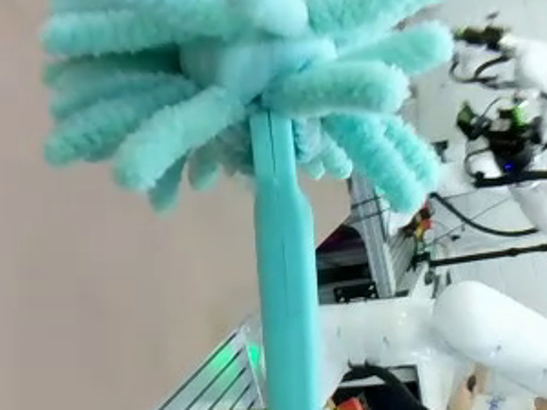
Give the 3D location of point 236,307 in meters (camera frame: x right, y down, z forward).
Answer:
(-0.039, 0.107, 0.690)

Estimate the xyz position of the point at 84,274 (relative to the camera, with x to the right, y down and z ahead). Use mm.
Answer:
(-137, 49, 467)

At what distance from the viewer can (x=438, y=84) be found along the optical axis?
3475mm

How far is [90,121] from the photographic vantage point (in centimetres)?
11.5

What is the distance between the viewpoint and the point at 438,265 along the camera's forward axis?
2850 millimetres

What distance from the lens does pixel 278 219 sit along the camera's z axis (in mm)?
111

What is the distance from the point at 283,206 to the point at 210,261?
551 mm

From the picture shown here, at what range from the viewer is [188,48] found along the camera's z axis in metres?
0.111

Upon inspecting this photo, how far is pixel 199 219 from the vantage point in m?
0.647

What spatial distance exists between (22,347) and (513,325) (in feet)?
2.348

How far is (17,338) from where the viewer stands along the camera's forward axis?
39.1cm

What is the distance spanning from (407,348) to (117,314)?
61.4 cm

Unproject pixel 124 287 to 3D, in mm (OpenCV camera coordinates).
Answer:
(-118, 64, 512)

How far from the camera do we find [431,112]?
3.514 meters

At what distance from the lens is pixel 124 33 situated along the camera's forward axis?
110mm
